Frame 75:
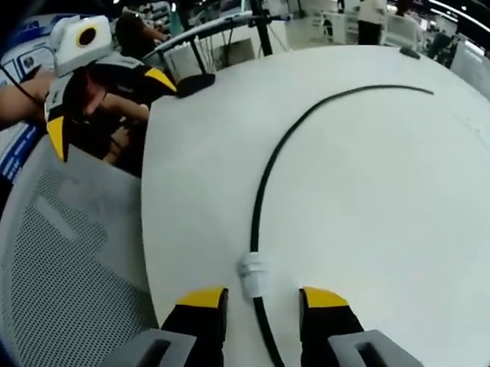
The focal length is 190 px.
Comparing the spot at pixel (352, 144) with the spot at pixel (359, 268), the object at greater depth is the spot at pixel (352, 144).
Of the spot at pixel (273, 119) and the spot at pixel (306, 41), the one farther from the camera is the spot at pixel (306, 41).
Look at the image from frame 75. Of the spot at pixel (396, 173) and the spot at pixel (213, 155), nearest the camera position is the spot at pixel (396, 173).
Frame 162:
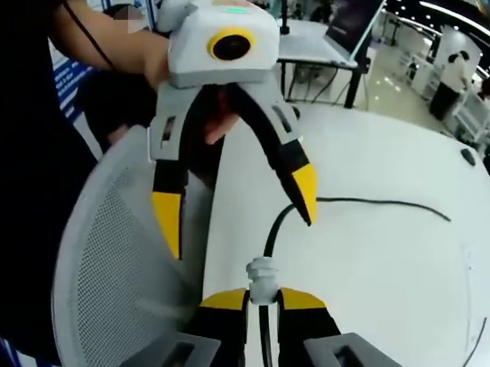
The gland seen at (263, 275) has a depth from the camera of four inches.
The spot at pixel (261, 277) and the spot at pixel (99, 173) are nine inches apart.
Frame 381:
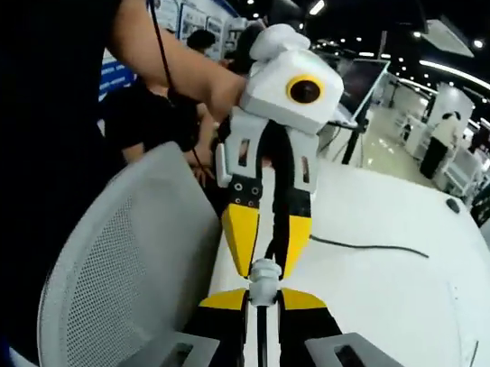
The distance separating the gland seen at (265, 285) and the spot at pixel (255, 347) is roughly seven inches.
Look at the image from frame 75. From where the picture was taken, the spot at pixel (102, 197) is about eight inches away.
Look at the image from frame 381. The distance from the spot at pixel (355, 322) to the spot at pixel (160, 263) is thirteen inches.
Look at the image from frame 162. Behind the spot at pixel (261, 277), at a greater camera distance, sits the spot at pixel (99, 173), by three inches.
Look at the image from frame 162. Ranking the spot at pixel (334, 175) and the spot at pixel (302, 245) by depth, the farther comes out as the spot at pixel (334, 175).
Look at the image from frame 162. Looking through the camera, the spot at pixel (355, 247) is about ten inches away.
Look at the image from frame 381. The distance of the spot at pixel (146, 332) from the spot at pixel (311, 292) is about ten inches.
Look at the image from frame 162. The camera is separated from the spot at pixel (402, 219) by eleven inches.
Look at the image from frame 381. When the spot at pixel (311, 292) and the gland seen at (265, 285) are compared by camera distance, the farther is the spot at pixel (311, 292).
